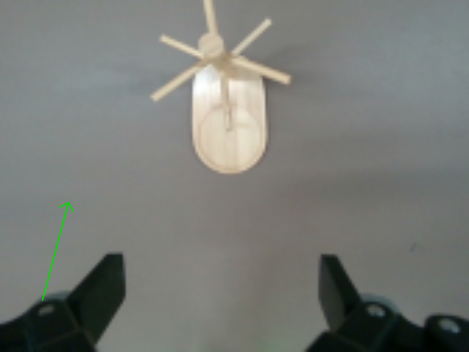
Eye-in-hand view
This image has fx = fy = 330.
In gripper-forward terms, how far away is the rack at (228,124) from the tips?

28.0 cm from the fingertips.

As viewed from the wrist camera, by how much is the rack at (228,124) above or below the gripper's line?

Jog 7.0 cm up.

